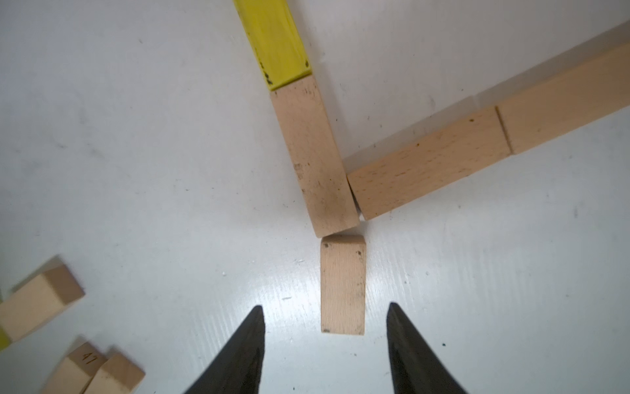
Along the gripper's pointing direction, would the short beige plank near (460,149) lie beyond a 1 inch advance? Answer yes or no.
yes
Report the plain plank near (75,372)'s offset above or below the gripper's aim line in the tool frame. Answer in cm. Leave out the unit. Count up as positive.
-9.7
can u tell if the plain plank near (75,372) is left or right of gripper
left
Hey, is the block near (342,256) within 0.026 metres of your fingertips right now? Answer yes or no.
no
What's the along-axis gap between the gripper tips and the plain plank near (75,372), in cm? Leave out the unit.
2.8
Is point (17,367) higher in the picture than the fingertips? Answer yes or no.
no
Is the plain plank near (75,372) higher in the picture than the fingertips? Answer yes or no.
no
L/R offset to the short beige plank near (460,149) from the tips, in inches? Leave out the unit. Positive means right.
3.2
